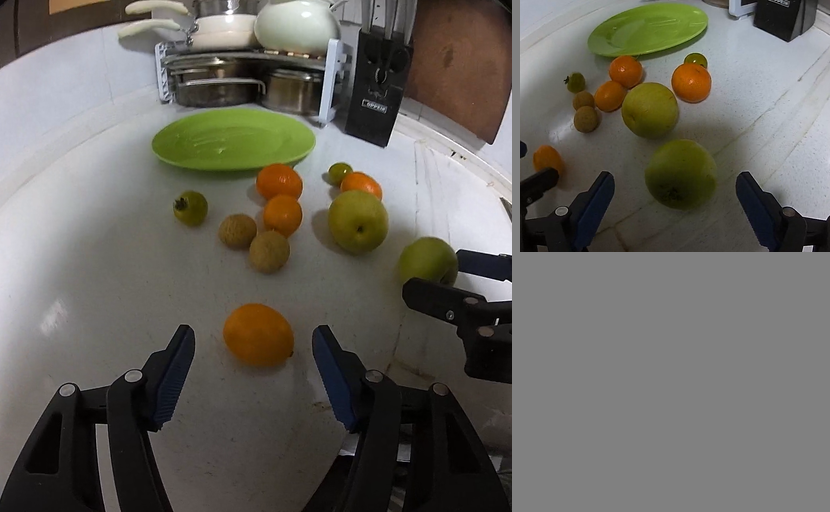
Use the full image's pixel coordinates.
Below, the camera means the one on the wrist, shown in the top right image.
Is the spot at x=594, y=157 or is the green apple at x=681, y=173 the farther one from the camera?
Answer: The spot at x=594, y=157 is further away.
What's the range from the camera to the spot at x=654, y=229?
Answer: It's about 5.1 inches away.
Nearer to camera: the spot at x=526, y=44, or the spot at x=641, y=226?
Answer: I'd say the spot at x=641, y=226.
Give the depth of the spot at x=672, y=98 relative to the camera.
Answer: Looks like 6.2 inches.
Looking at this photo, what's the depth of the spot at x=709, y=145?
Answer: Approximately 6.6 inches.
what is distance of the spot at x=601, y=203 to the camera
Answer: I'd estimate 3.4 inches.
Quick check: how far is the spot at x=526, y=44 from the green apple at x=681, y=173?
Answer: 24.0 inches or so.
